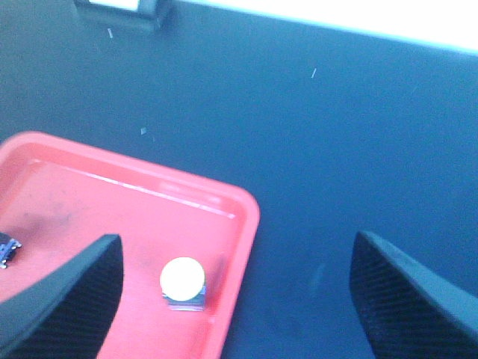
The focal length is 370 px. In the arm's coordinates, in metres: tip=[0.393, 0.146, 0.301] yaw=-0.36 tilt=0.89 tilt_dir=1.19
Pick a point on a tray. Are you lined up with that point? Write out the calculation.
Tray: at (69, 192)
Spot straight below the gripper: (221, 342)
Gap right in the picture: about -0.198 m
Gap up in the picture: about 0.174 m
Picture right, in the arm's axes = (cos(yaw), sin(yaw)) = (cos(-0.36), sin(-0.36)) = (0.936, -0.352)
Picture up, in the arm's axes = (-sin(yaw), cos(yaw)) = (0.352, 0.936)
Move = gap right * picture right + gap up * picture up = -0.198 * (0.936, -0.352) + 0.174 * (0.352, 0.936) = (-0.124, 0.233) m
Target = tip + move = (0.393, 0.146) + (-0.124, 0.233) = (0.269, 0.379) m
Distance to move = sqrt((-0.124)^2 + 0.233^2) = 0.264 m
Lined up (within 0.02 m)? 0.264 >= 0.02, so no
